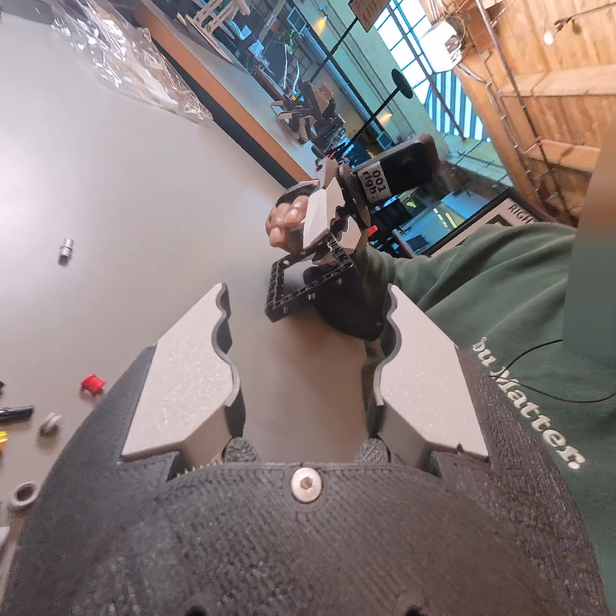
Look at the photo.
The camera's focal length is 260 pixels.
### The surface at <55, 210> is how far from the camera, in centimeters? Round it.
About 18cm.

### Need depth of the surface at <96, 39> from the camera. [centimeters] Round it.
About 35cm.

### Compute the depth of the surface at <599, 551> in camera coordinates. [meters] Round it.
About 0.16m.

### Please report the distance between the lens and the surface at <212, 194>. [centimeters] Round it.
About 36cm.

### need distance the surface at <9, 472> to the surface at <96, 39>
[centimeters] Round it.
About 52cm.

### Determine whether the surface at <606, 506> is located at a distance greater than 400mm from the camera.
No.

